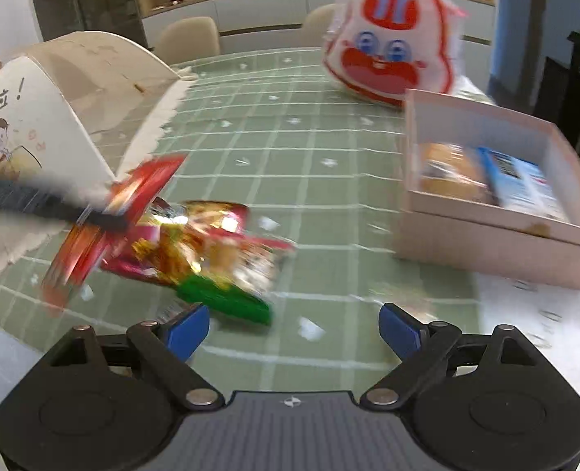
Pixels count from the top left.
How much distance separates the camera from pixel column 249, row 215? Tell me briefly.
The distance from the camera to pixel column 249, row 215 is 11.1 in.
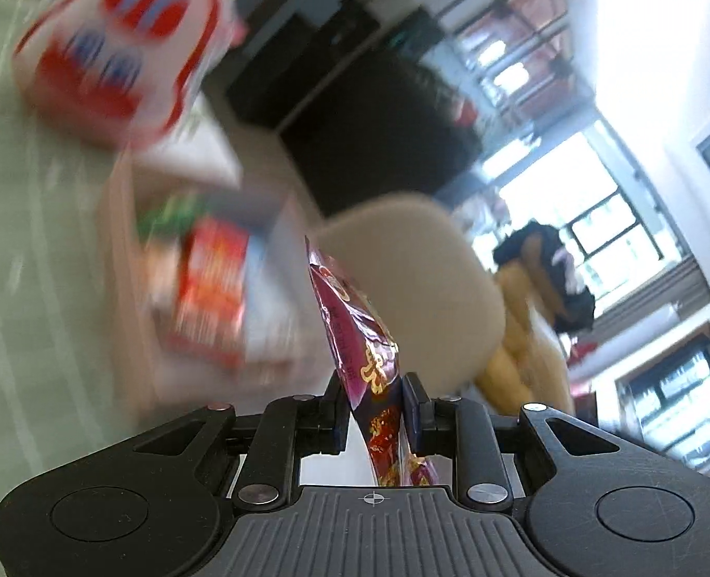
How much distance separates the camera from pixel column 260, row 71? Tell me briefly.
The distance from the camera to pixel column 260, row 71 is 80.2 in.
